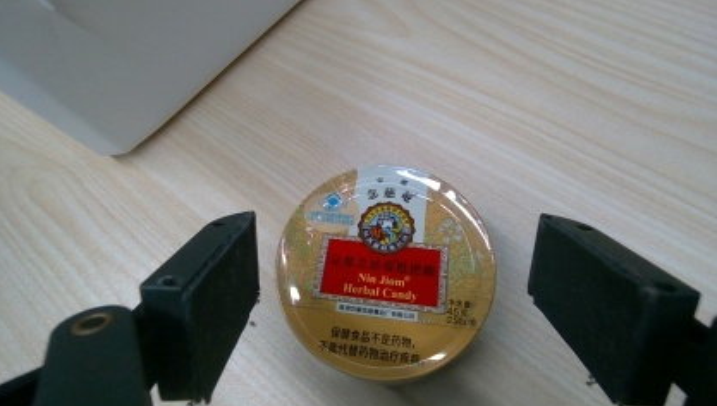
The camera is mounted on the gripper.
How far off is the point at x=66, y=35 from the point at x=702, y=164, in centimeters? 23.5 cm.
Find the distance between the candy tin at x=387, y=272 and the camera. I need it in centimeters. 11.7 cm.
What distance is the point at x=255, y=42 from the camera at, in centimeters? 19.1 cm.
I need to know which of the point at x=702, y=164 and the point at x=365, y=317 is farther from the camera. The point at x=702, y=164.
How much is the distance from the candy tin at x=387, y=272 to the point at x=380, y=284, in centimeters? 0.4 cm.
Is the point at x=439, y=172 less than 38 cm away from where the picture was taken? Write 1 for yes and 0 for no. 1
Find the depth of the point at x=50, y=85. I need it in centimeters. 12.2 cm.
